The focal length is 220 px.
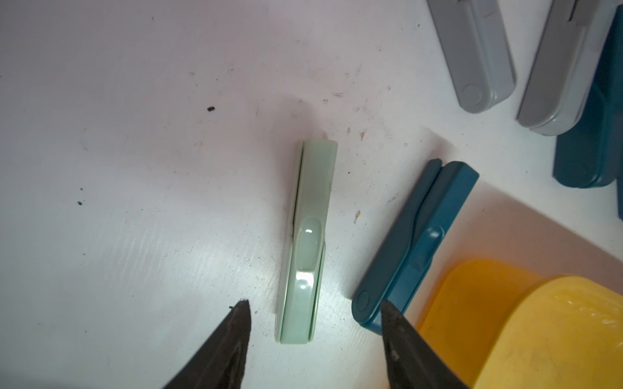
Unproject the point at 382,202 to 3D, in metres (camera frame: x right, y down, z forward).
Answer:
(0.060, 0.009, 0.187)

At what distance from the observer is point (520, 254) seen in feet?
0.725

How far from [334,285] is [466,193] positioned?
0.125m

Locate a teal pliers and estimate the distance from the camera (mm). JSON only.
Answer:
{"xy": [414, 242], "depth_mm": 164}

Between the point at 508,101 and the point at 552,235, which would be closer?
the point at 508,101

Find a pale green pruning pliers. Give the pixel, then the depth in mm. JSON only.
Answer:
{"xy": [308, 242], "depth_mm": 153}

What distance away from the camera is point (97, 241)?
151mm

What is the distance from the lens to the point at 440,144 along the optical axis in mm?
191

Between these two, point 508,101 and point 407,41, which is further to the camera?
point 508,101

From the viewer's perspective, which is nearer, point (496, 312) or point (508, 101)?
point (496, 312)

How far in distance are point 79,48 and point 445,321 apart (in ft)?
1.049

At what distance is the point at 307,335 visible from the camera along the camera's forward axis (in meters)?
0.160

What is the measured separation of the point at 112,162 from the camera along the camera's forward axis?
0.482ft

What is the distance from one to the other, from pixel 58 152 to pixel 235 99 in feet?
0.385

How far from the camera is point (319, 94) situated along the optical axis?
16.7 centimetres

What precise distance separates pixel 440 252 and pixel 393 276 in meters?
0.072

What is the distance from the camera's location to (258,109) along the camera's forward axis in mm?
160

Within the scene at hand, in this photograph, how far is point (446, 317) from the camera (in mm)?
180

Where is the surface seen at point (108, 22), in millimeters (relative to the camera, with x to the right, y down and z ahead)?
(-130, -101, 138)
